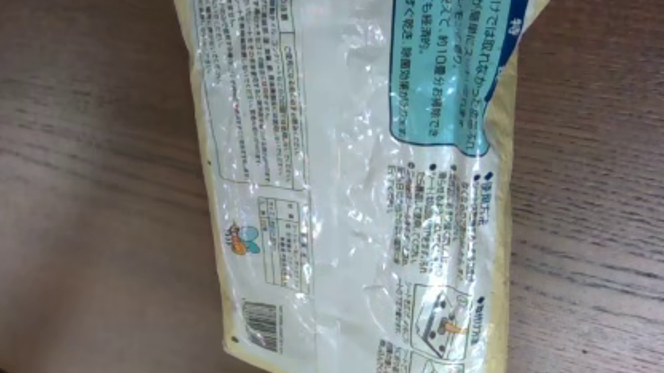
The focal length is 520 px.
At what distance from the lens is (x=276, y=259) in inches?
7.86

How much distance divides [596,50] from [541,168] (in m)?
0.04

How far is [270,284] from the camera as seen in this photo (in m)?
0.21

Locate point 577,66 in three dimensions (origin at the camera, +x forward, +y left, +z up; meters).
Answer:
(0.177, -0.077, 0.038)

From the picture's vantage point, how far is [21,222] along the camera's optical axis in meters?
0.28

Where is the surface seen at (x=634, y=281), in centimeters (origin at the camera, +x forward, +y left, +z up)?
(20.6, -11.2, -3.6)

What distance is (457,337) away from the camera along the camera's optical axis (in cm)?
18.5

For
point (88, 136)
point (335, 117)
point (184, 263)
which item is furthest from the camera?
point (184, 263)

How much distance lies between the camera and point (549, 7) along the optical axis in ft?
0.56

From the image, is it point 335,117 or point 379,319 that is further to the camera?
point 379,319

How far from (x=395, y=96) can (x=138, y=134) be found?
0.437ft

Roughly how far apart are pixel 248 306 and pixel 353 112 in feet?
0.34

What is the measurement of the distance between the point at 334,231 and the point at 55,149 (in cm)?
15.9

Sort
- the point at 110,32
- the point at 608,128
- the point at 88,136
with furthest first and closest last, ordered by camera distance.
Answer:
the point at 88,136 > the point at 110,32 > the point at 608,128

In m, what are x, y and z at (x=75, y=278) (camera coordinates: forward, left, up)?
(0.291, 0.153, -0.055)

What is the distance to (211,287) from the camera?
265 millimetres

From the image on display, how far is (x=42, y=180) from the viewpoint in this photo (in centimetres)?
26.1

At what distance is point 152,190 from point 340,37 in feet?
0.45

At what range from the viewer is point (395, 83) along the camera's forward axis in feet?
0.49

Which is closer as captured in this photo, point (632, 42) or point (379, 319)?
point (632, 42)

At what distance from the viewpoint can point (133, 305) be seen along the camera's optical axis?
11.37 inches

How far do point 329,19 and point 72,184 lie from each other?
0.580 feet

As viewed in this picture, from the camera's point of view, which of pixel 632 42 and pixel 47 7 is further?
pixel 47 7
